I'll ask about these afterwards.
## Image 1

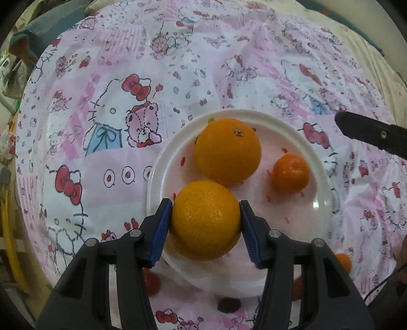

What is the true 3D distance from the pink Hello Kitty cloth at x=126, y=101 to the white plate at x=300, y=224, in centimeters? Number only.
26
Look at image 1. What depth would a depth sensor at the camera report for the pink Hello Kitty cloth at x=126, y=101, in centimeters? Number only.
18
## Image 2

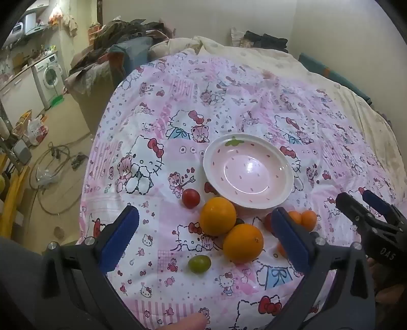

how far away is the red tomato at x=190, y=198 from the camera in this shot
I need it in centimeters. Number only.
26
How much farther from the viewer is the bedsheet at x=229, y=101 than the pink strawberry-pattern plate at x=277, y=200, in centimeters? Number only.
22
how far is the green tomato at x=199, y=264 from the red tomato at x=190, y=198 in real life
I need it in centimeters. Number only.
11
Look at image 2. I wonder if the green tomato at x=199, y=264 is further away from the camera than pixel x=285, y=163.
no
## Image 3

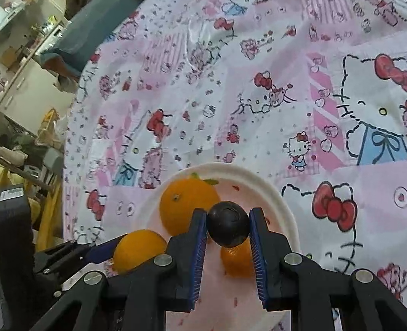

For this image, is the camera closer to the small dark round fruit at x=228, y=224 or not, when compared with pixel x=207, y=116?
yes
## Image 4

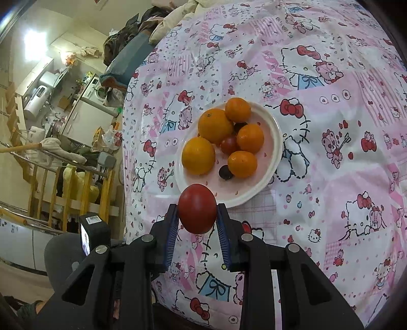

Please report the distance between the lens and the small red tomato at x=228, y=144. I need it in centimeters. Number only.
25
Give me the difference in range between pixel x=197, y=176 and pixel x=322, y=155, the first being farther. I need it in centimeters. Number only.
12
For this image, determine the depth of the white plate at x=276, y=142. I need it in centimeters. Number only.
20
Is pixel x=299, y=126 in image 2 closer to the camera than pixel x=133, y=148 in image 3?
no
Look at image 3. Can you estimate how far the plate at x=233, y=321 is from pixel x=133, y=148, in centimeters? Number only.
27
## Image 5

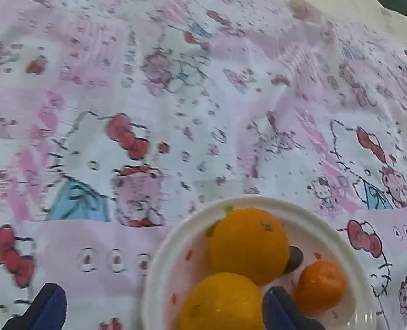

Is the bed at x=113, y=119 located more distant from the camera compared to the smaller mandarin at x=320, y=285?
yes
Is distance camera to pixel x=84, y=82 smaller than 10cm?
no
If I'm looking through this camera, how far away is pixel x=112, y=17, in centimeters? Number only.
42
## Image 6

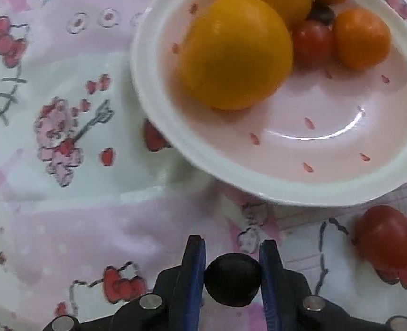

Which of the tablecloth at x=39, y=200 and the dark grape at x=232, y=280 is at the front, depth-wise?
dark grape
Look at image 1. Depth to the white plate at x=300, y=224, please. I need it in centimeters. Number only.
15
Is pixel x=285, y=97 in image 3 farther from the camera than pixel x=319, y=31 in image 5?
no
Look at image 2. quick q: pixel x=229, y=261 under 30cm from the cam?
yes
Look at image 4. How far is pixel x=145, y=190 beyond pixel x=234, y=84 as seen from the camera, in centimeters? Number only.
5
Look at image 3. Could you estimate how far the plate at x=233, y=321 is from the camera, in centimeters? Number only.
18
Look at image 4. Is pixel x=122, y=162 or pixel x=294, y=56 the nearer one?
pixel x=294, y=56
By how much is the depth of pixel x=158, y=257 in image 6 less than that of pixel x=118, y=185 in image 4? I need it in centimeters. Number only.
145
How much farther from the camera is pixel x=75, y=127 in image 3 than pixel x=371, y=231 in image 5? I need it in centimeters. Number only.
18
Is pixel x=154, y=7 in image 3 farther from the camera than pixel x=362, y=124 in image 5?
yes
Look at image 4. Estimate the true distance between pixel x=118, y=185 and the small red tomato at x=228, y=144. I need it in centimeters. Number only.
165
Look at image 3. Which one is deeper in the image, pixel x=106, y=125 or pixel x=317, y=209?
pixel x=106, y=125
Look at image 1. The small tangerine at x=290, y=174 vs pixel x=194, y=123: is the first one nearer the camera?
yes
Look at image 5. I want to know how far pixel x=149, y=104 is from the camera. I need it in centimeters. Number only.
33
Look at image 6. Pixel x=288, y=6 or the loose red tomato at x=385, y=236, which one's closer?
loose red tomato at x=385, y=236
